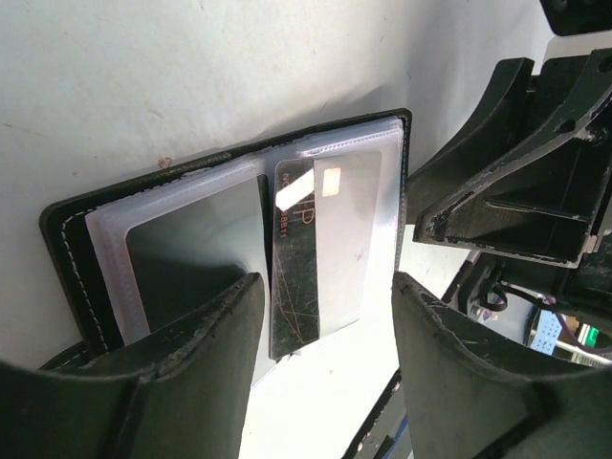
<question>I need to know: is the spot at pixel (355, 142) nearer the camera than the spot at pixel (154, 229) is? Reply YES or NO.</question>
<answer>NO</answer>
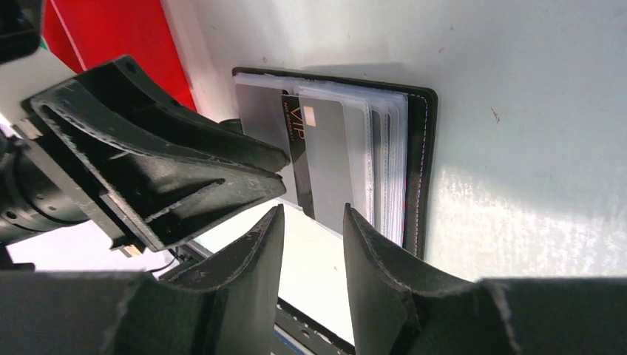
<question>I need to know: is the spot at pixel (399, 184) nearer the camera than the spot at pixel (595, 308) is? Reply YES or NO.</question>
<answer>NO</answer>
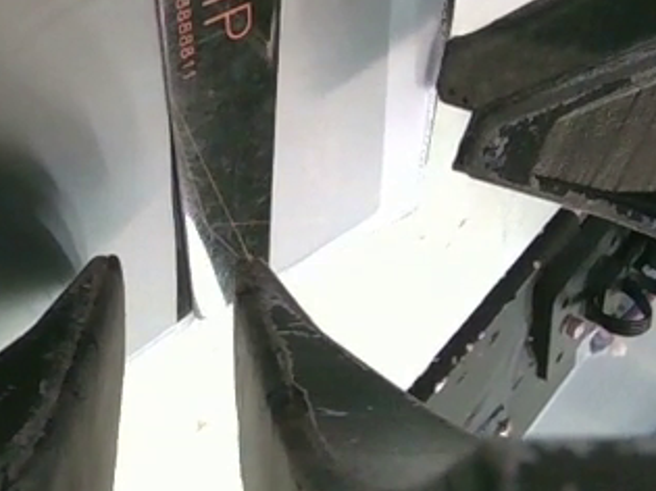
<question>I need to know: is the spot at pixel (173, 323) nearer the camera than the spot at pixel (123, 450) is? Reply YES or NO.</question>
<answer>YES</answer>
